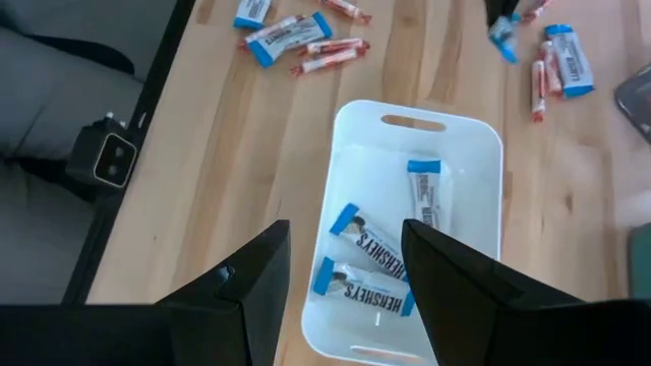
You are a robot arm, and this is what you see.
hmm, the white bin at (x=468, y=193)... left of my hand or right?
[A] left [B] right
[B]

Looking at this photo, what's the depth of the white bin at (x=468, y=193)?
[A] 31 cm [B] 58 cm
[A]

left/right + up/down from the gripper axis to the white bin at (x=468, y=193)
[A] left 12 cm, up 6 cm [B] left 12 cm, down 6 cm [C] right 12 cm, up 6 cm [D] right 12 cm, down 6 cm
[D]

